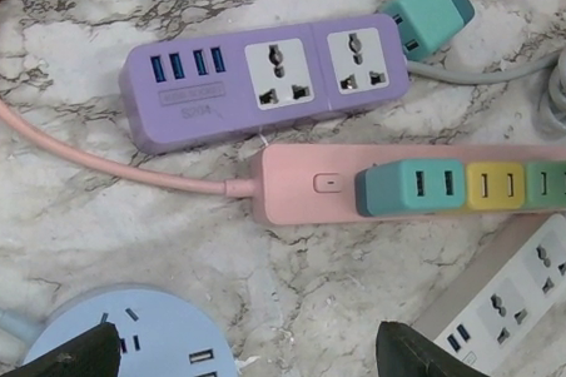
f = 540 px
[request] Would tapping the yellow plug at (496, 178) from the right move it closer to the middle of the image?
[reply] Yes.
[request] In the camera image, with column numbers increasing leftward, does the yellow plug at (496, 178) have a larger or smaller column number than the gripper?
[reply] Smaller.
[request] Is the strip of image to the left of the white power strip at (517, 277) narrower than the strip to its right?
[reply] No.
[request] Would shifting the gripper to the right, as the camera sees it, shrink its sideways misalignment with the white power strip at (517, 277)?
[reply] Yes.
